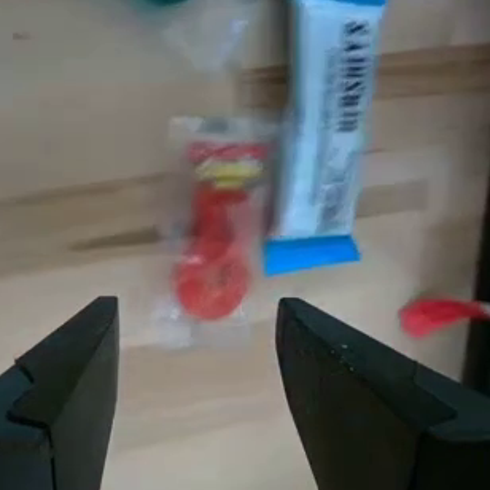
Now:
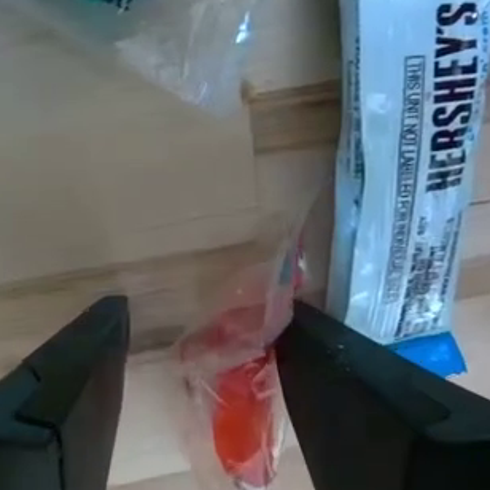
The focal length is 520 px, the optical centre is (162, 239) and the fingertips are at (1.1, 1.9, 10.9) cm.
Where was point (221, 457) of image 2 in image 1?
[184, 303]
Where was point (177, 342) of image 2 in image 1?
[164, 237]
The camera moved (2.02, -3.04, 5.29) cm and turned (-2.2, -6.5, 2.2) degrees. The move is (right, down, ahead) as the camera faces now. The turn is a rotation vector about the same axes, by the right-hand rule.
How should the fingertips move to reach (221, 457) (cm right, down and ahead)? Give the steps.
Same point in image 1: (184, 303)
Lens distortion: small
Corrected for the turn = (184, 303) rotated by (2.2, 6.5, -2.2) degrees = (246, 281)
Shift in y = 281 - 457 = -176 px
Pixels from centre = 281 - 239 = 42 px
Depth = (focal length * move down - pixels from centre * move ahead) / shift = (520 * (-3.04) - 42 * 5.29) / (-176) = (-1580.8 - 222.18) / (-176) = -1802.98 / (-176) = 10.2 cm
Right of the camera = (x - centre x) * depth / focal length = (221 - 162) * 10.2 / 520 = 1.2 cm
Down from the camera = (y - centre y) * depth / focal length = (457 - 239) * 10.2 / 520 = 4.3 cm
Offset = (right, down, depth) - fingertips = (1.2, 4.3, 10.2) - (1.1, 1.9, 10.9) = (0.1, 2.4, -0.7) cm
If I closed now, would that point be between the fingertips? no
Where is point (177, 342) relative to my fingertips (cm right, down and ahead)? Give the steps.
Same point in image 1: (164, 237)
Lens distortion: small
Corrected for the turn = (164, 237) rotated by (2.2, 6.5, -2.2) degrees = (223, 216)
Shift in y = 216 - 342 = -126 px
Pixels from centre = 216 - 239 = -23 px
Depth = (focal length * move down - pixels from centre * move ahead) / shift = (520 * (-3.04) - (-23) * 5.29) / (-126) = (-1580.8 - (-121.67)) / (-126) = -1459.13 / (-126) = 11.6 cm
Right of the camera = (x - centre x) * depth / focal length = (177 - 162) * 11.6 / 520 = 0.3 cm
Down from the camera = (y - centre y) * depth / focal length = (342 - 239) * 11.6 / 520 = 2.3 cm
Offset = (right, down, depth) - fingertips = (0.3, 2.3, 11.6) - (1.1, 1.9, 10.9) = (-0.8, 0.4, 0.7) cm
If I closed now, would that point be between the fingertips? yes
